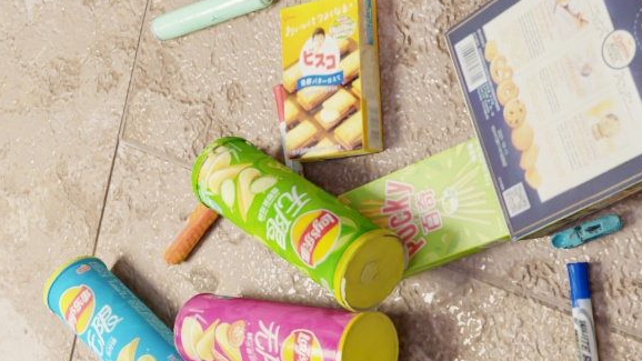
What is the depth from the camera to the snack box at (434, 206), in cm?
84.6
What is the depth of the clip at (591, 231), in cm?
77.1
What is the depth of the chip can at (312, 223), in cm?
86.6
